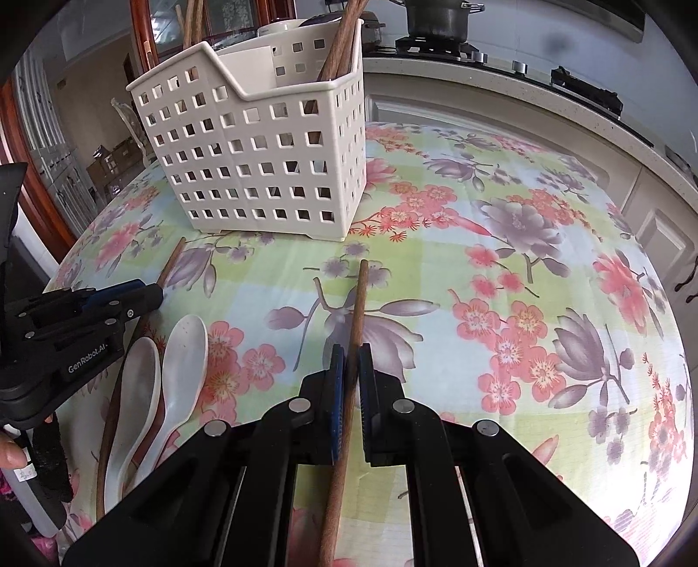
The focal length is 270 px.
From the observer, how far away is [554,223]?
7.52 inches

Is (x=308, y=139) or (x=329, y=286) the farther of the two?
(x=329, y=286)

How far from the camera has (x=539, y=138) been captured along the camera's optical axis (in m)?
0.383

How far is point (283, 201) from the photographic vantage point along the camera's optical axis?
0.537ft

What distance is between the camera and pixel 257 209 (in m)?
0.174

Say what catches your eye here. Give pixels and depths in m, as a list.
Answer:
- basket [262,144]: 0.134 m

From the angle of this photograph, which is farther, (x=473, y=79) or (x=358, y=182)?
(x=473, y=79)

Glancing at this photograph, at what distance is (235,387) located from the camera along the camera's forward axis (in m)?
0.126

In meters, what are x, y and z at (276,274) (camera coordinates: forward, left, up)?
(0.172, 0.049, 0.009)

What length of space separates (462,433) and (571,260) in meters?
0.185

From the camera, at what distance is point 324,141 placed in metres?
0.125

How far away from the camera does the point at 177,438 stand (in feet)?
0.351

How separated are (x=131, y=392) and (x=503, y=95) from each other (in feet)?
2.192

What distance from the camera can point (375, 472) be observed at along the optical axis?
98 millimetres

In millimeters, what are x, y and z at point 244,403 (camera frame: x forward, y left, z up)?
(121, 54, -59)

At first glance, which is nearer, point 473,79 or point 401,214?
point 401,214

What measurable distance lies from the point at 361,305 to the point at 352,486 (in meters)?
0.094

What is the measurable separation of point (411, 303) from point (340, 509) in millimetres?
115
